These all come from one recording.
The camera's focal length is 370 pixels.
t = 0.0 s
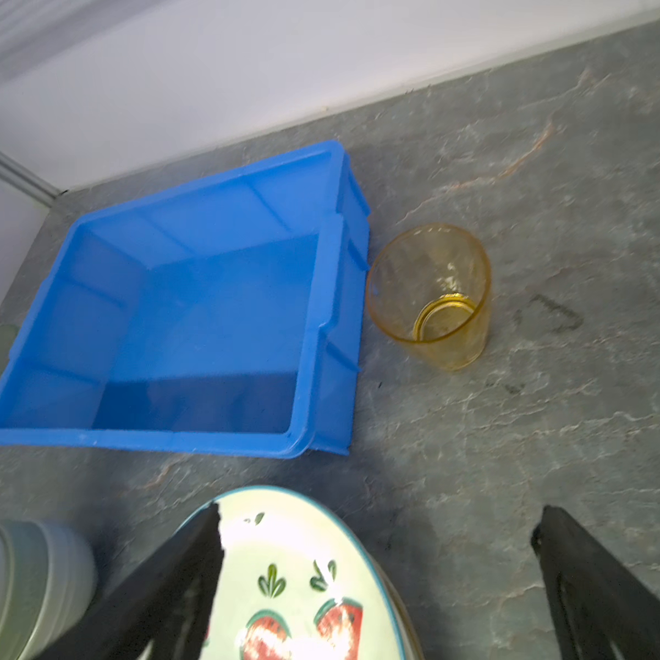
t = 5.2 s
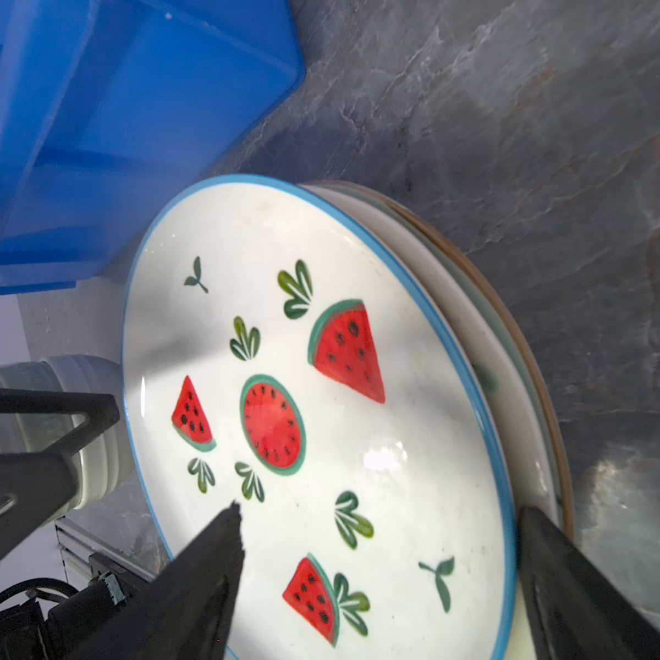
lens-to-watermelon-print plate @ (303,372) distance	0.153 meters
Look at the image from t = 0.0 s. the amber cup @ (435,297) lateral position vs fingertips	0.051 meters to the right
